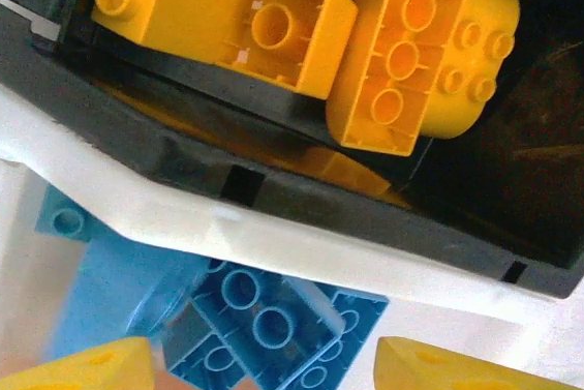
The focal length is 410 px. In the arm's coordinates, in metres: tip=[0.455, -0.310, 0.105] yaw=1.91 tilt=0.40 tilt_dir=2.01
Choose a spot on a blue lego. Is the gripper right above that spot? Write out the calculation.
Blue lego: at (267, 332)
Going straight down, the gripper lands at: (214, 271)
Error right in the image: about 0.013 m
Error up in the image: about -0.018 m
Image right, in the arm's axes = (cos(yaw), sin(yaw)) = (cos(1.91), sin(1.91)) = (-0.333, 0.943)
Image up, in the arm's axes = (-sin(yaw), cos(yaw)) = (-0.943, -0.333)
Move = error right * image right + error up * image up = 0.013 * (-0.333, 0.943) + (-0.018) * (-0.943, -0.333) = (0.013, 0.018) m
New position = tip + move = (0.455, -0.310) + (0.013, 0.018) = (0.468, -0.292) m
Distance to move = sqrt(0.013^2 + 0.018^2) = 0.022 m
Lined up (within 0.02 m)? 0.022 >= 0.02, so no
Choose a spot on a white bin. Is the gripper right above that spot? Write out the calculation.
White bin: at (91, 182)
Going straight down, the gripper lands at: (214, 271)
Error right in the image: about -0.029 m
Error up in the image: about 0.044 m
Image right, in the arm's axes = (cos(yaw), sin(yaw)) = (cos(1.91), sin(1.91)) = (-0.333, 0.943)
Image up, in the arm's axes = (-sin(yaw), cos(yaw)) = (-0.943, -0.333)
Move = error right * image right + error up * image up = -0.029 * (-0.333, 0.943) + 0.044 * (-0.943, -0.333) = (-0.032, -0.042) m
New position = tip + move = (0.455, -0.310) + (-0.032, -0.042) = (0.423, -0.352) m
Distance to move = sqrt((-0.032)^2 + (-0.042)^2) = 0.053 m
Lined up (within 0.02 m)? 0.053 >= 0.02, so no
